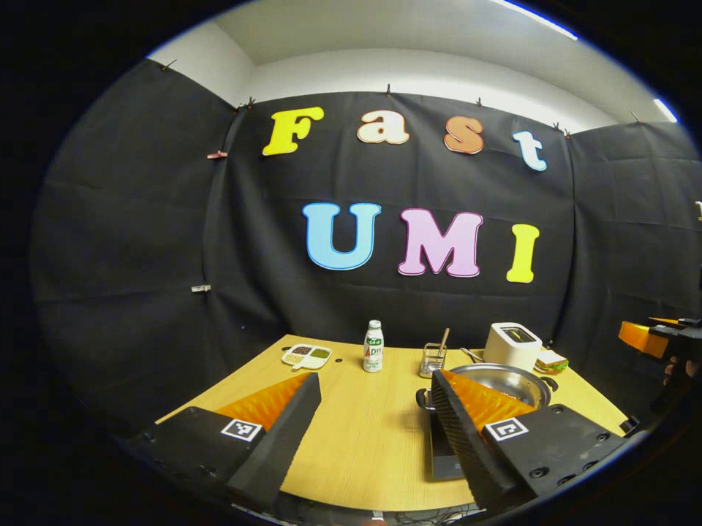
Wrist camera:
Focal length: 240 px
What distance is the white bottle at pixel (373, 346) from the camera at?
690 mm
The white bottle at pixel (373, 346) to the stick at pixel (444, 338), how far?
242 mm
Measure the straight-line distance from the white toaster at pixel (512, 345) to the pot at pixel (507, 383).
138 mm
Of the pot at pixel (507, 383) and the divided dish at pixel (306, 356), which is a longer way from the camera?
the divided dish
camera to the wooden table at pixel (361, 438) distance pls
376 mm
